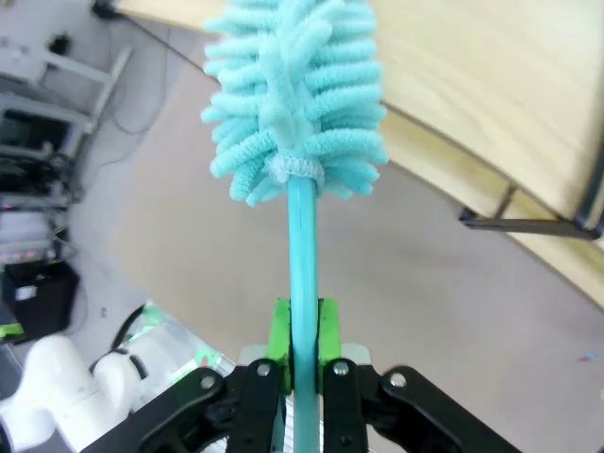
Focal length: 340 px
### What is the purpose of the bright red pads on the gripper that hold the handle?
The gripper pads are green, not red.

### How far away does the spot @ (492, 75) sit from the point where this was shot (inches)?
6.6 in

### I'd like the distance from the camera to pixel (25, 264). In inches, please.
63.5 in

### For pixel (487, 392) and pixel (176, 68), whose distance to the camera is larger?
Pixel (176, 68)

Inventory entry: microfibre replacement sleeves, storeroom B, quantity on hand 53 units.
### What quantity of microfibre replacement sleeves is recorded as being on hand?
The recorded quantity on hand is 53 units.

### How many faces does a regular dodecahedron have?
Twelve faces.

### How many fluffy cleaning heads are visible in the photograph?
One.

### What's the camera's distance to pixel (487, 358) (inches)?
19.2 in

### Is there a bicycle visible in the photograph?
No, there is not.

